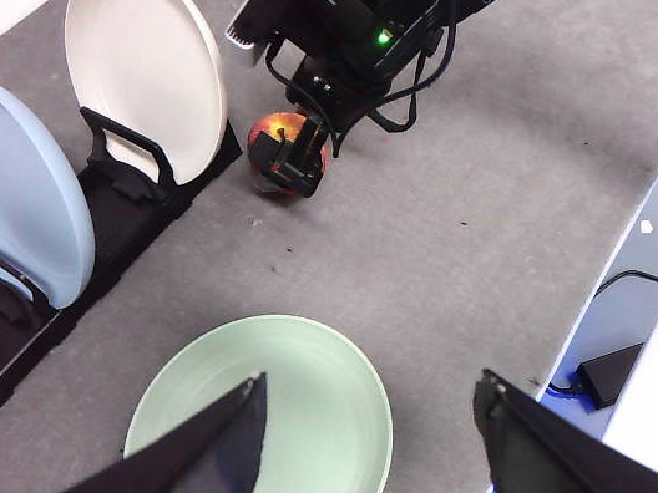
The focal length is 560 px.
Q1. How far must I push the gripper forward so the fingertips line up with the apple at (271,126)? Give it in m.
A1. 0.432m

Q2. Is the apple at (271,126) located at the right of the gripper, in this picture? Write 1 for yes and 0 for no.
A2. 0

Q3. How much left-right adjustment before the fingers are lined up with the green plate at (320,443)? Give it in m.
A3. left 0.040m

Q4. How much more forward travel do the fingers need to be level with the green plate at (320,443)? Give it in m.
A4. 0.247m

Q5. Seen from my wrist camera, is the green plate at (320,443) above or below my line, and how far? Give it in m.
A5. down 0.201m

